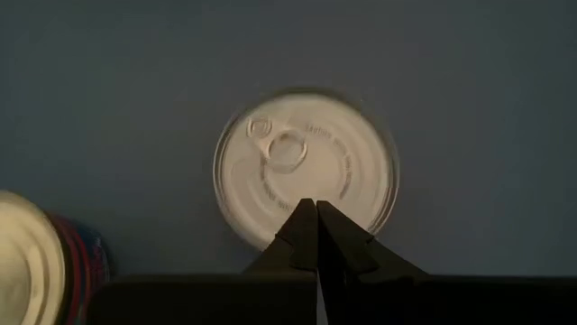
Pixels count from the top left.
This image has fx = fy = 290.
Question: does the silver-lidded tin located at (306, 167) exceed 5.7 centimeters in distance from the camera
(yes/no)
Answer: yes

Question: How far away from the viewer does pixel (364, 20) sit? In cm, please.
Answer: 23.5 centimeters

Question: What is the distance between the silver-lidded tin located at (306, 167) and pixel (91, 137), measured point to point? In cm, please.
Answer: 14.6 centimeters

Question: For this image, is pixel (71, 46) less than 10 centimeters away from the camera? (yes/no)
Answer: no

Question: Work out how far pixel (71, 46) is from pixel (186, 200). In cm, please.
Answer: 15.1 centimeters

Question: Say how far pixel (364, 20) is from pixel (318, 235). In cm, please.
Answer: 21.0 centimeters

